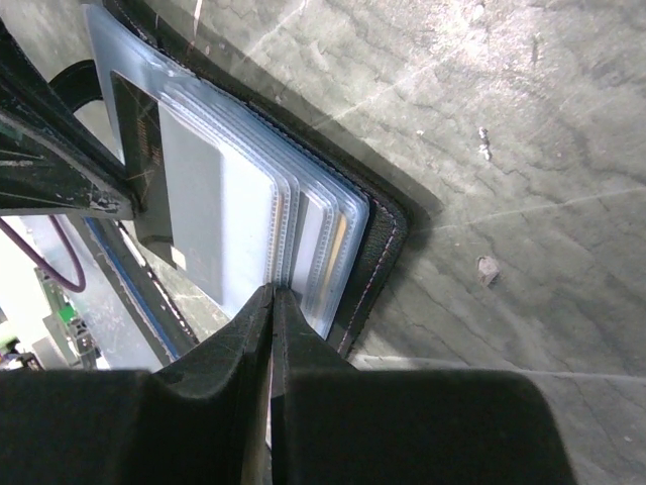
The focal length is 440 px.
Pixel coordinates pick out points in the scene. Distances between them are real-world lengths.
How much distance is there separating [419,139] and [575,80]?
0.110ft

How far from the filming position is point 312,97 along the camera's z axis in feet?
0.393

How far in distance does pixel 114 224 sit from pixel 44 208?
15.5cm

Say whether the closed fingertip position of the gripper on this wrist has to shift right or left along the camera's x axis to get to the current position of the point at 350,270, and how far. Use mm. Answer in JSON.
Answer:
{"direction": "right", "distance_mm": 24}

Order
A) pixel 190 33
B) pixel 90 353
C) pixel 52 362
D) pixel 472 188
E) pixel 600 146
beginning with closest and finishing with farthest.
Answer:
1. pixel 600 146
2. pixel 472 188
3. pixel 190 33
4. pixel 90 353
5. pixel 52 362

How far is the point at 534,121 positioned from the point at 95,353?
96.8 cm

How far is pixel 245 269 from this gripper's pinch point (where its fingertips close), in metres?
0.014

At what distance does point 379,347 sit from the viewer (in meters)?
0.148

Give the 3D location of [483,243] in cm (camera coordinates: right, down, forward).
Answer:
(3.6, 0.0, 10.2)

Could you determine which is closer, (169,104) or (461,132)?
(461,132)

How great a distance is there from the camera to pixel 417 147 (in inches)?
4.06

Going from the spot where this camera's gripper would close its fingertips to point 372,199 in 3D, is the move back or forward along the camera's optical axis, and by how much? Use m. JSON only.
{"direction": "back", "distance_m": 0.036}

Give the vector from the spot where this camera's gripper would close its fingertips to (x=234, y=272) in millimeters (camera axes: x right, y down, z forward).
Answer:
(-16, -7, 11)

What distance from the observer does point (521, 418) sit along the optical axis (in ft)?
0.106

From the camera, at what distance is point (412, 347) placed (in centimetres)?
13.6

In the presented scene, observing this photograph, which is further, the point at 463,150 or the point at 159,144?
the point at 159,144

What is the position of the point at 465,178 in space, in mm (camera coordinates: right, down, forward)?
(31, -14, 98)

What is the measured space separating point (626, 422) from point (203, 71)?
0.155m

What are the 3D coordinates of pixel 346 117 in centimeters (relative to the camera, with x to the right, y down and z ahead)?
(0.6, -3.2, 11.4)

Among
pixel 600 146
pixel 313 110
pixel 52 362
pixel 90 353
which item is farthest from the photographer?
pixel 52 362

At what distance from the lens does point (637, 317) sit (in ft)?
0.282

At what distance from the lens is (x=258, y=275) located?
14.9cm

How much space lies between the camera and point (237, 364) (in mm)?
79

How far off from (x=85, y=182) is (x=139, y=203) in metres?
0.023

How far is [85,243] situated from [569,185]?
0.425m

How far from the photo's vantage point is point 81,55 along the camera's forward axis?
0.225 meters
